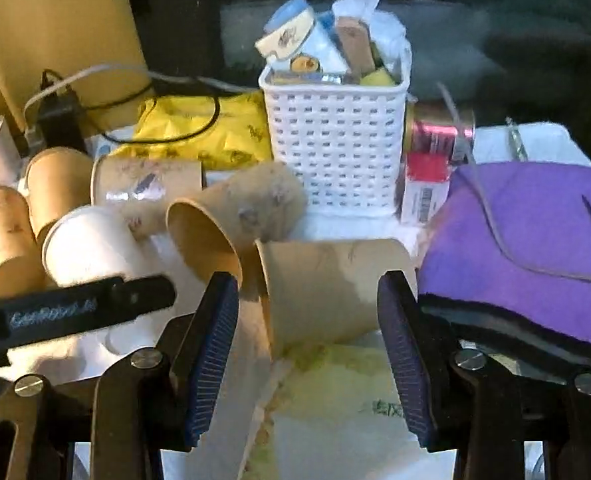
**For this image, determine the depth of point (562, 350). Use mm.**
about 203 millimeters

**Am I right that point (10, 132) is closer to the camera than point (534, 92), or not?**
yes

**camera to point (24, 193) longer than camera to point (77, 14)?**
yes

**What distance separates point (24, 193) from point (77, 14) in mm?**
about 173 millimeters

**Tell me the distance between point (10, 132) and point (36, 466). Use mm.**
about 399 millimeters

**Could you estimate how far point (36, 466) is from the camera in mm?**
about 52 millimeters

